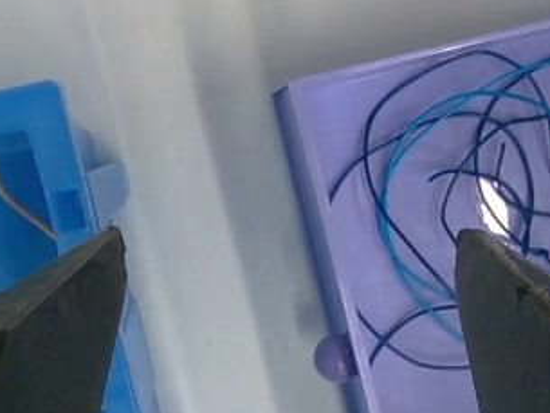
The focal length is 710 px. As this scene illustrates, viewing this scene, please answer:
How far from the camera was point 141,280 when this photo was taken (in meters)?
0.312

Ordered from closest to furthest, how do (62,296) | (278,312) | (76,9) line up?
(62,296)
(76,9)
(278,312)

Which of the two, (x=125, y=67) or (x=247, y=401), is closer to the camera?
(x=125, y=67)

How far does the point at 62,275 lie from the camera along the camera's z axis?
11.8cm

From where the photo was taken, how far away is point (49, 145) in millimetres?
194

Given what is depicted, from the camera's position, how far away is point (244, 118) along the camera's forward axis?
30.9 centimetres

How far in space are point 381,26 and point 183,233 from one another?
128 mm

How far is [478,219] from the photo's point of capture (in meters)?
0.321

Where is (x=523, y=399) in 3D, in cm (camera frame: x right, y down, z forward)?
(3.8, 2.9, 10.6)

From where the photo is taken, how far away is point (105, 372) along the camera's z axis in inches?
5.42

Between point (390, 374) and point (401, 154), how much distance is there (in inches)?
3.97

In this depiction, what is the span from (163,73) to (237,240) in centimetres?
8.0

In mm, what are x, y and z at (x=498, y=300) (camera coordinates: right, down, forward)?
(37, 16, 118)

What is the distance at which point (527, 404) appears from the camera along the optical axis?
105 mm

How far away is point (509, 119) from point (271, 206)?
116 mm

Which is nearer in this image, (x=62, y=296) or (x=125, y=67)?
(x=62, y=296)

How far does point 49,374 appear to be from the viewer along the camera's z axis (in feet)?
0.350

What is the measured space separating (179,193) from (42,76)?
3.01 inches

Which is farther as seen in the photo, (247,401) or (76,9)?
(247,401)

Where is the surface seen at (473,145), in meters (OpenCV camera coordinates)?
(0.090, -0.028, 0.317)

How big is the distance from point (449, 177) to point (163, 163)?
5.06 inches

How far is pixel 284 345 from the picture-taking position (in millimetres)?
323

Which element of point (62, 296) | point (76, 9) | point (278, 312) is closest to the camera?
point (62, 296)
